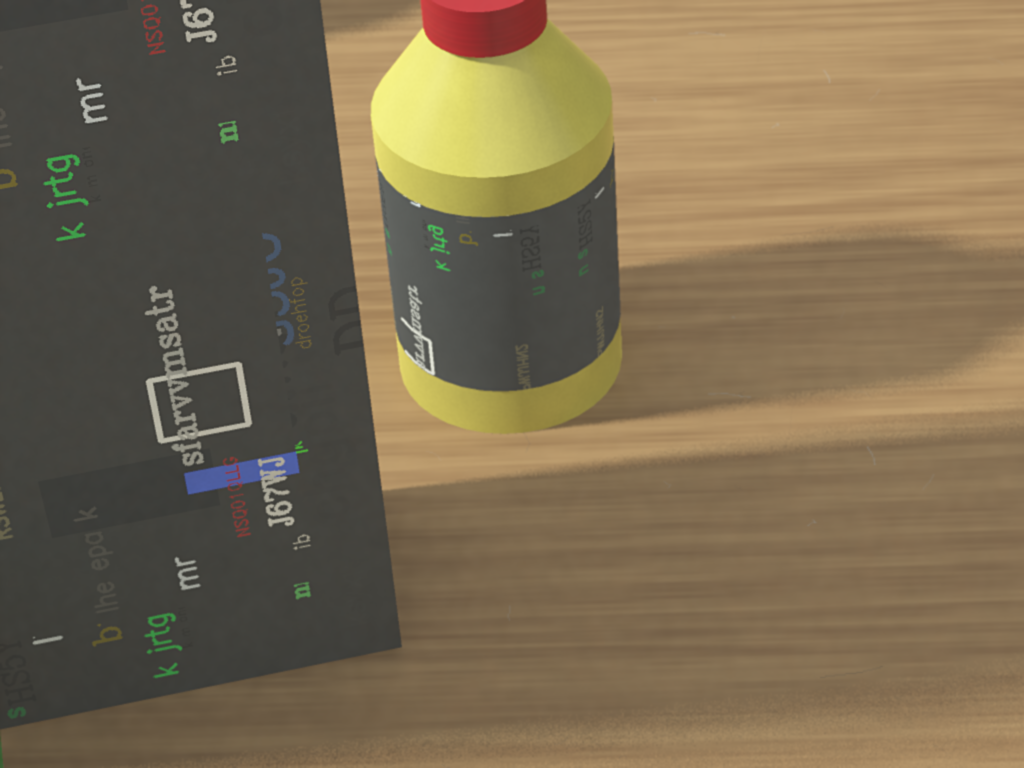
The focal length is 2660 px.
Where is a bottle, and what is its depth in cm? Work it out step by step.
Pixel: (500, 217)
Edge pixels: (383, 220), (616, 209)
Size in the image = √((616 − 383)² + (220 − 209)²) = 233 px
Actual size ≈ 5.8 cm
Distance = focal length × actual size ÷ size in the image = 2660 × 5.8 ÷ 233 = 66.2 cm
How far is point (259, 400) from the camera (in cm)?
57.3
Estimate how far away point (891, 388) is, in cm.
69.3
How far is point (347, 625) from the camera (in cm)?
62.6
